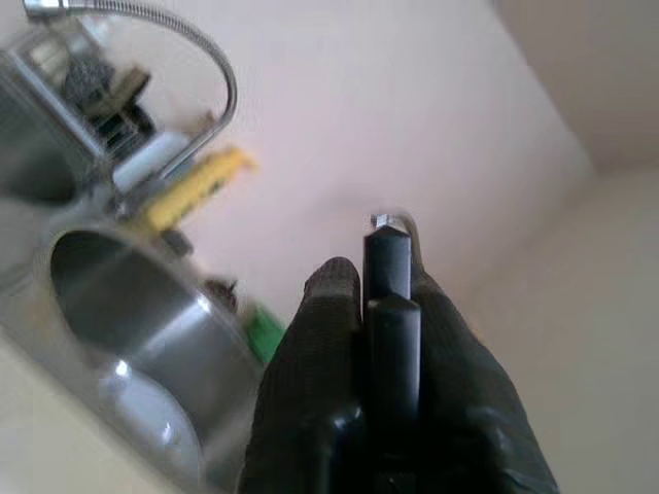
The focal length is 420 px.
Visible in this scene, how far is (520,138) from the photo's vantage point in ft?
2.916

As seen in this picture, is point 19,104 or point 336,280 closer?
point 336,280

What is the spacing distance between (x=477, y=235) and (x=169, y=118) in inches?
25.32

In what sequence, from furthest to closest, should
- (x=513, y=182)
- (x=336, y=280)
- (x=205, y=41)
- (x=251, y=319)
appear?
(x=513, y=182)
(x=251, y=319)
(x=205, y=41)
(x=336, y=280)

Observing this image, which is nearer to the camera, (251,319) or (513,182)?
(251,319)

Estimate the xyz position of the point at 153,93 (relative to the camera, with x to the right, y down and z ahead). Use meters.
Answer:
(-0.295, -0.250, 0.706)

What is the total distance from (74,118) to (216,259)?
311mm

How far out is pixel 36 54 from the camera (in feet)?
2.100

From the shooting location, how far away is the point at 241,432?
57.0 cm

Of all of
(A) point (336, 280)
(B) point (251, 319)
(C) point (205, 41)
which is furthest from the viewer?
(B) point (251, 319)

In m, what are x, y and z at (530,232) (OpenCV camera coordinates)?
(0.438, -0.020, 0.909)

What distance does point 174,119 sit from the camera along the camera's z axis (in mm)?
716

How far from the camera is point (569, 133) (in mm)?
906

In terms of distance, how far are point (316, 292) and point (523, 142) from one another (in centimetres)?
93.9

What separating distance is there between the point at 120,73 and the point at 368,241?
0.743 m

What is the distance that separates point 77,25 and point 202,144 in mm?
267

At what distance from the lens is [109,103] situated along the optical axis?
2.090 feet

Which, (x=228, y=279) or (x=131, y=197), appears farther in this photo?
(x=228, y=279)

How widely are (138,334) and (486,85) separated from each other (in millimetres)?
800

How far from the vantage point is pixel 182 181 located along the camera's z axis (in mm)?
687

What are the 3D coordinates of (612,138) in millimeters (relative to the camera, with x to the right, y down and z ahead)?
(577, -210, 853)

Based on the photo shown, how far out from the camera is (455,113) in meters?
0.863

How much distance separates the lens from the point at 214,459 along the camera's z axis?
21.32 inches
